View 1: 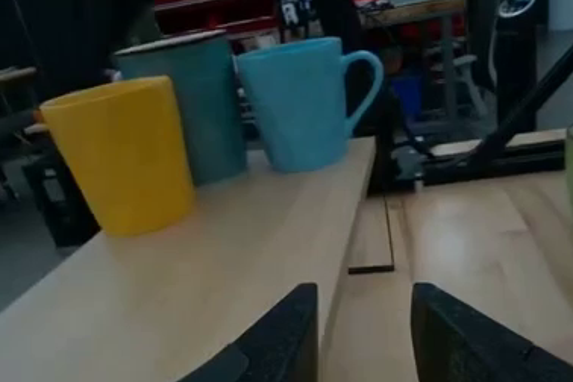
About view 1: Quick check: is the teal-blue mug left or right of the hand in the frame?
Left.
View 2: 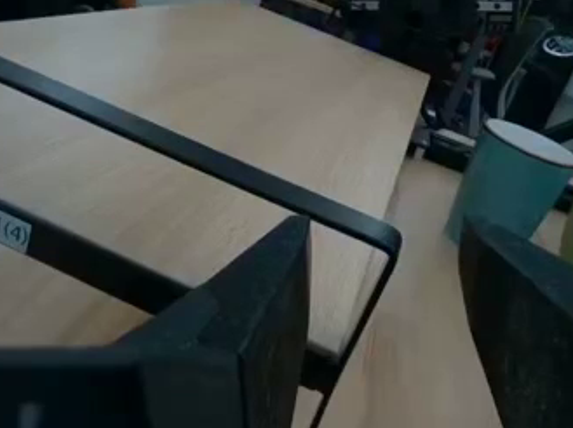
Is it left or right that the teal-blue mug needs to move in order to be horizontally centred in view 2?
Left.
